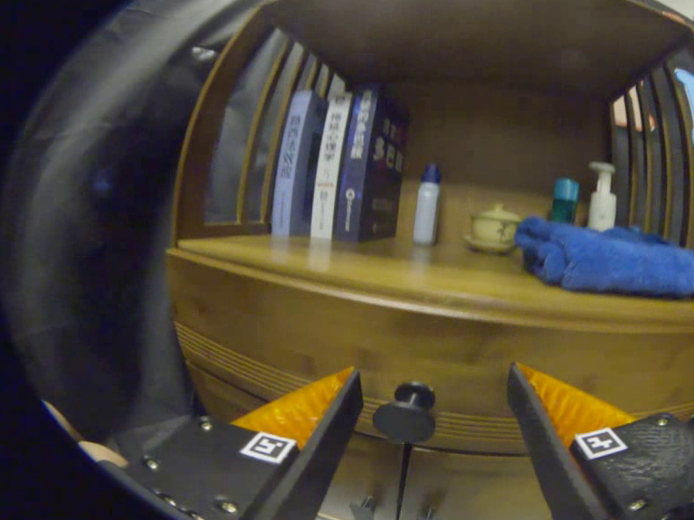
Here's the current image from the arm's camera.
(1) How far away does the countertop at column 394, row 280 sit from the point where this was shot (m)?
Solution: 0.200
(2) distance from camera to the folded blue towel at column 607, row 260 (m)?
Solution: 0.158
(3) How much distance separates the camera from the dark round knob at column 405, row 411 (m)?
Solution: 0.143
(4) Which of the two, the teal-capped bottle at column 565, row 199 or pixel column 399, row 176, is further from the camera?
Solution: pixel column 399, row 176
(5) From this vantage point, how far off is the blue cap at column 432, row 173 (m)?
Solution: 0.416
